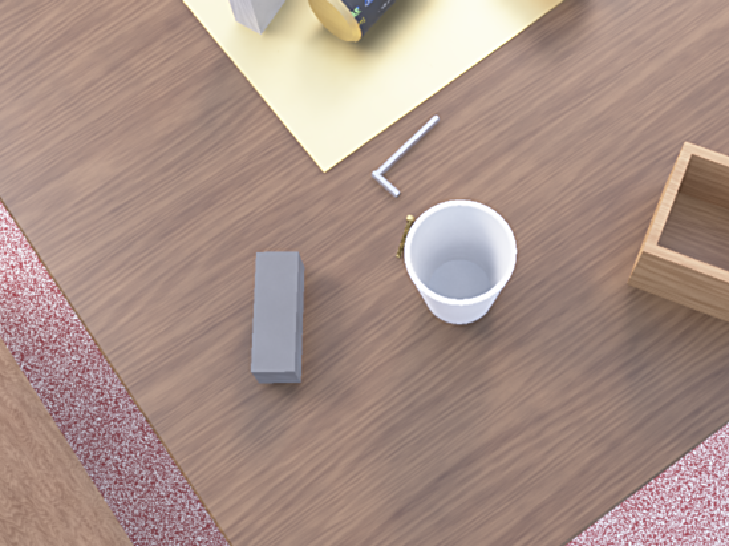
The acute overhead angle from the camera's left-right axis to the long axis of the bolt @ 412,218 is 73 deg.
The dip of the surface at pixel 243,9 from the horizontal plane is 90 deg.
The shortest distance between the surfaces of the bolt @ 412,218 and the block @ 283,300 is 6.8 cm.
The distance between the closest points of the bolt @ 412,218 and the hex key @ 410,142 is 1.7 cm.
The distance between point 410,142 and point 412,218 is 6.1 cm.
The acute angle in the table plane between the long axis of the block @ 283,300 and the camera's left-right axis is 89 deg.
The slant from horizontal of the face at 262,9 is 90 deg.
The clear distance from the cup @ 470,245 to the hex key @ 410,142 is 6.0 cm.
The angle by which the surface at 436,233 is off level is 82 deg.
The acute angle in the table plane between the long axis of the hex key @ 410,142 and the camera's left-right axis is 45 deg.
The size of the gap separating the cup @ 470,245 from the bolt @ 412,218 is 2.3 cm.
